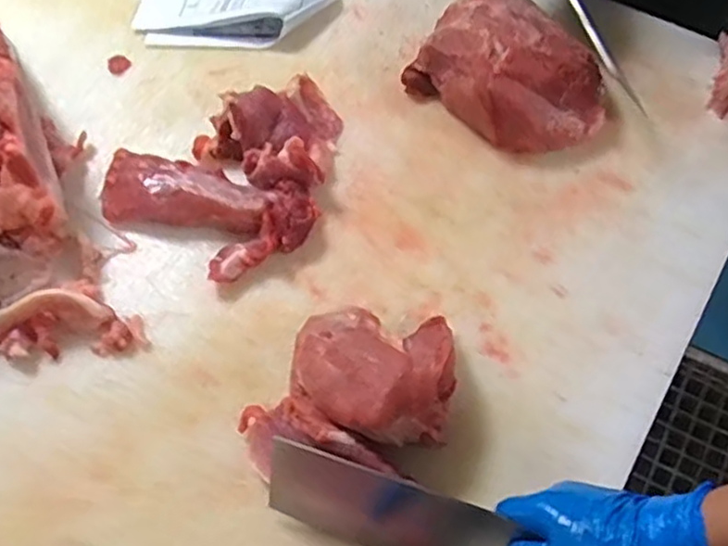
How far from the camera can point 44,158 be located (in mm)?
671

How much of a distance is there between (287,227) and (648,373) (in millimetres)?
335

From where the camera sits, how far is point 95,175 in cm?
72.4

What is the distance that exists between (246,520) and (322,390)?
0.115 meters

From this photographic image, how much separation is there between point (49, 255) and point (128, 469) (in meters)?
0.218

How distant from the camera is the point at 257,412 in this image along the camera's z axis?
0.582 m

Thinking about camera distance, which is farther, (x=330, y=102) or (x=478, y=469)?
(x=330, y=102)

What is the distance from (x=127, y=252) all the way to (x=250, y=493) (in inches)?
10.07

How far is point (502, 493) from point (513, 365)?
0.345 ft

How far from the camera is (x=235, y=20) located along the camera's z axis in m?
0.784

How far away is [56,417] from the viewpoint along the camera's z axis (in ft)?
1.999

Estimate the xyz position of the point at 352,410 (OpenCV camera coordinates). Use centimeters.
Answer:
(-0.7, 9.9, 52.3)

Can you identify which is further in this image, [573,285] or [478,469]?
[573,285]

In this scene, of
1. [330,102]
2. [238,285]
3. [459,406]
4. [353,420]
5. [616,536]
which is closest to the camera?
[616,536]

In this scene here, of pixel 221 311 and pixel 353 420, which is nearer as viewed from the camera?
pixel 353 420

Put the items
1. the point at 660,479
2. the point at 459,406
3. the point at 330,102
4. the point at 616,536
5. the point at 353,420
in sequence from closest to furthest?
the point at 616,536
the point at 353,420
the point at 459,406
the point at 330,102
the point at 660,479

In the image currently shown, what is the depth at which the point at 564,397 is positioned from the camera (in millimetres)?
575

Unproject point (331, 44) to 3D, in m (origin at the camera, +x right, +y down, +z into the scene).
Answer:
(-0.035, -0.249, 0.777)

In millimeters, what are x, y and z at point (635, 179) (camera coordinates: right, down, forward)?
(262, -90, 662)

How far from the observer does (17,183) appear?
639 millimetres

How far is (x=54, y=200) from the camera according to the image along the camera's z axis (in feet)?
2.108

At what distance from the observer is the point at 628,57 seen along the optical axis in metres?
0.736

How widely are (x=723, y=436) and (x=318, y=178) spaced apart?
97.8 cm
